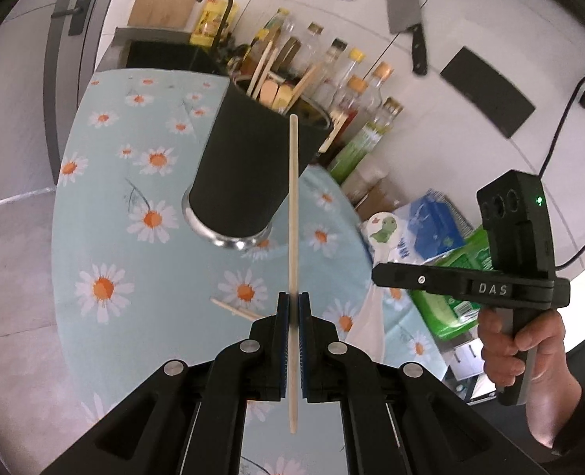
Query: Distance from point (x=239, y=295) to point (x=136, y=339)? [cm] No need to be exact.
Result: 12
Query: Hey, which is nearer the camera, point (x=215, y=211) or point (x=162, y=175)?
Result: point (x=215, y=211)
Query: please estimate depth for point (x=239, y=295)
[cm] No need to be exact.
Result: 24
Query: When you look at this photo, can you tell me which of the two, point (x=136, y=339) or point (x=428, y=77), is positioned farther away from the camera that took it?
Result: point (x=428, y=77)
Query: what depth is point (x=231, y=261) at
[cm] No need to be exact.
Result: 26
Query: What's the camera's distance to point (x=113, y=211)? [cm] No need to be exact.
Result: 22
